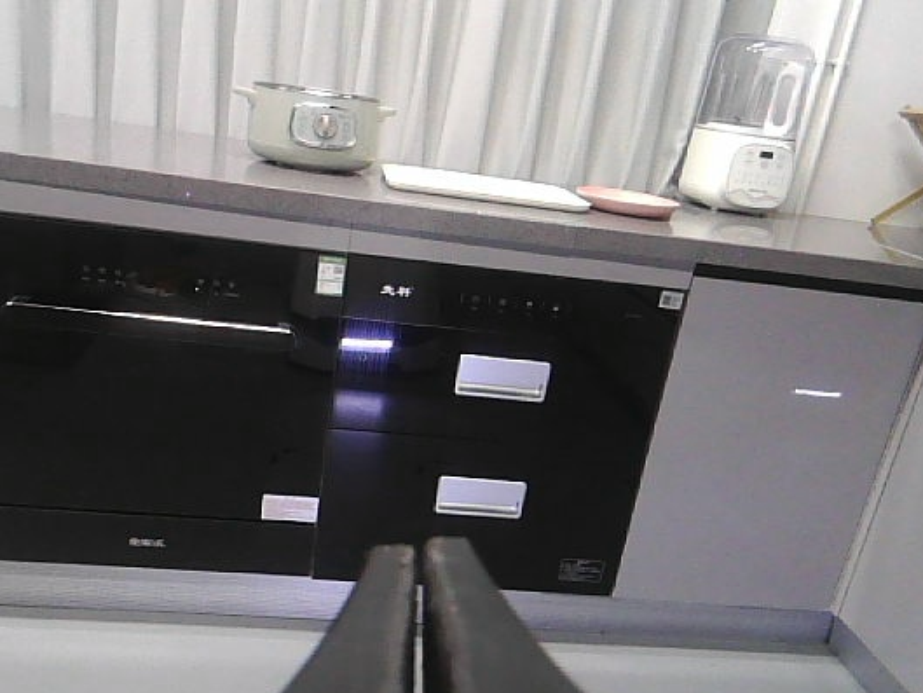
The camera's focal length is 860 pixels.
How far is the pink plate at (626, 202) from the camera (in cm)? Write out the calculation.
True size ≈ 18.0 cm
Edges: (577, 194), (673, 210)
Size in the image = √((673 - 577)² + (210 - 194)²) = 97 px
Distance = focal length · true size / size in the image = 860 · 18.0 / 97 = 159.6 cm
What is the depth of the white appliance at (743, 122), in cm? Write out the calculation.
True size ≈ 21.6 cm
Edges: (698, 113), (796, 133)
Size in the image = √((796 - 698)² + (133 - 113)²) = 100 px
Distance = focal length · true size / size in the image = 860 · 21.6 / 100 = 185.8 cm
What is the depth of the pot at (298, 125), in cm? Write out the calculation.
True size ≈ 23.3 cm
Edges: (251, 118), (378, 139)
Size in the image = √((378 - 251)² + (139 - 118)²) = 129 px
Distance = focal length · true size / size in the image = 860 · 23.3 / 129 = 155.3 cm
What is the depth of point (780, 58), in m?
1.831
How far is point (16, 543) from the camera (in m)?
1.529
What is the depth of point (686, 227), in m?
1.568
